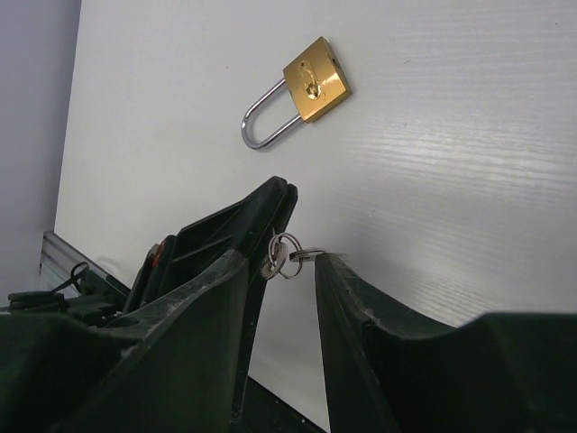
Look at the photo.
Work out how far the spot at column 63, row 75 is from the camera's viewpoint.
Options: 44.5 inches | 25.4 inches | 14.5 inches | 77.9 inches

25.4 inches

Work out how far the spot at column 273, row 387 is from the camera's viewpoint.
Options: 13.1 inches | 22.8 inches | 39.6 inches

13.1 inches

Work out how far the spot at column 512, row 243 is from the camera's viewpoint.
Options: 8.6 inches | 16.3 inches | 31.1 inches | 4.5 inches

8.6 inches

